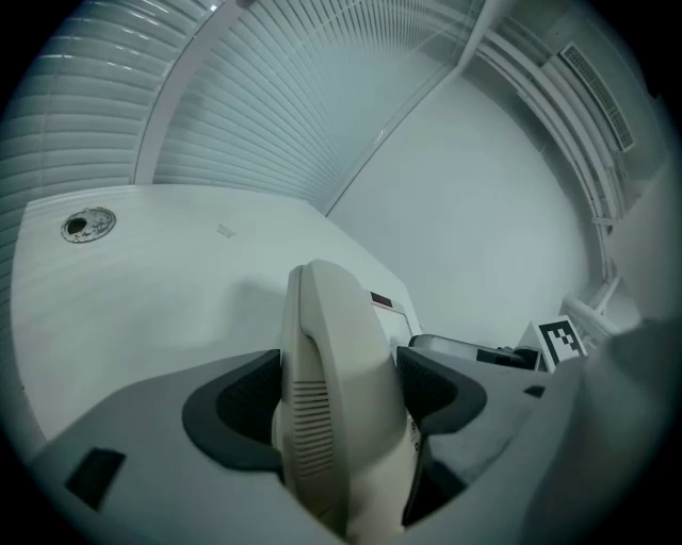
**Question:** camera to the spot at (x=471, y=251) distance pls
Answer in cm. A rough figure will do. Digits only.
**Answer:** 104

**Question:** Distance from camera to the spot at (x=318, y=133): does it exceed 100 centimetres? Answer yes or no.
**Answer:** no

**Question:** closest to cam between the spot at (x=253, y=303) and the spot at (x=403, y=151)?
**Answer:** spot at (x=253, y=303)

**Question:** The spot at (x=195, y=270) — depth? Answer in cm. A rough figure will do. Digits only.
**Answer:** 14

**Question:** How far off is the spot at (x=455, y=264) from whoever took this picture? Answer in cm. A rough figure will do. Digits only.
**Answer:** 109

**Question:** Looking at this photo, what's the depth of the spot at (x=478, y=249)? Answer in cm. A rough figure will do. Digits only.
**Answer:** 102

